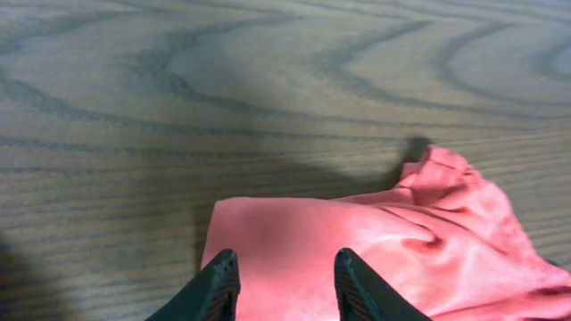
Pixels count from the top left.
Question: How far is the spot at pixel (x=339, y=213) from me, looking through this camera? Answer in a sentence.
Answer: The z-distance from the camera to the spot at pixel (x=339, y=213) is 146 mm.

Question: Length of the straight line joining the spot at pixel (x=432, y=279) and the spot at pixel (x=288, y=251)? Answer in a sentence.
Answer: From the spot at pixel (x=432, y=279) to the spot at pixel (x=288, y=251) it is 86 mm.

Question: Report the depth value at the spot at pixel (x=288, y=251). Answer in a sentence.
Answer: The image puts the spot at pixel (x=288, y=251) at a depth of 139 mm.

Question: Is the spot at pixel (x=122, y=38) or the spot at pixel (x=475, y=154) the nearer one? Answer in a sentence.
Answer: Between the spot at pixel (x=122, y=38) and the spot at pixel (x=475, y=154), the one closer to the camera is the spot at pixel (x=122, y=38).

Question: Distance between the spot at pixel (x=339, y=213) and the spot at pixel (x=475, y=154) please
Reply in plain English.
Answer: Straight-line distance, the spot at pixel (x=339, y=213) to the spot at pixel (x=475, y=154): 135 mm.

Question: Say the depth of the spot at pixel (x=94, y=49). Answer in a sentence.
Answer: The distance between the lens and the spot at pixel (x=94, y=49) is 163 mm.

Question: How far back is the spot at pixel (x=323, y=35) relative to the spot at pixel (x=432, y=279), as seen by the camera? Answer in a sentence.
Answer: Taking the spot at pixel (x=432, y=279) as the reference, the spot at pixel (x=323, y=35) is farther away by 43 mm.

